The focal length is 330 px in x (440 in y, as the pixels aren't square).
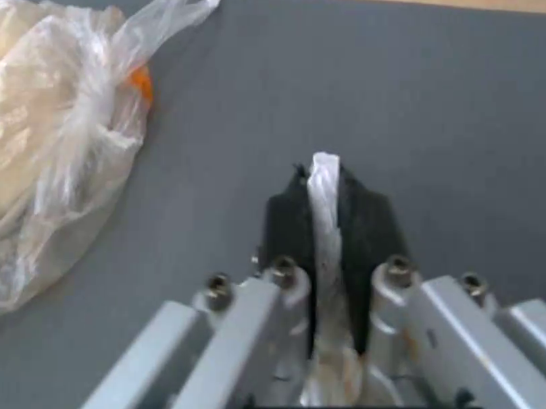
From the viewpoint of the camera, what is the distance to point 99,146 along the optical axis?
0.397 ft

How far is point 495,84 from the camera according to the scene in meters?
0.121

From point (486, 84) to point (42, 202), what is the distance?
0.528 ft

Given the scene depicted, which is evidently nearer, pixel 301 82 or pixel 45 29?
pixel 45 29

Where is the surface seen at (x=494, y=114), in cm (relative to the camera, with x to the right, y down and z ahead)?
(8.3, -2.5, 11.7)

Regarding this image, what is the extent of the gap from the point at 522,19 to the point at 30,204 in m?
0.198

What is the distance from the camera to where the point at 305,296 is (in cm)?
8.5

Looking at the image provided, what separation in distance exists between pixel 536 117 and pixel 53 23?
169mm

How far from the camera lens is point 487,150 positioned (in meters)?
0.113

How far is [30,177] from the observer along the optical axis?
0.107 meters

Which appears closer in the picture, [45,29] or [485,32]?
[45,29]

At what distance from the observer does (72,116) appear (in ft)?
0.371

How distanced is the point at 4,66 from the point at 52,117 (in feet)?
0.050

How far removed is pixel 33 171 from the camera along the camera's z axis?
0.108 meters

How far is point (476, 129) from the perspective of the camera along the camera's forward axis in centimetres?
11.6

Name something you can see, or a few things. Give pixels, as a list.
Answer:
- crumpled white tissue (324, 221)

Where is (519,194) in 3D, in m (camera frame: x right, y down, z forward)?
(0.086, -0.003, 0.109)
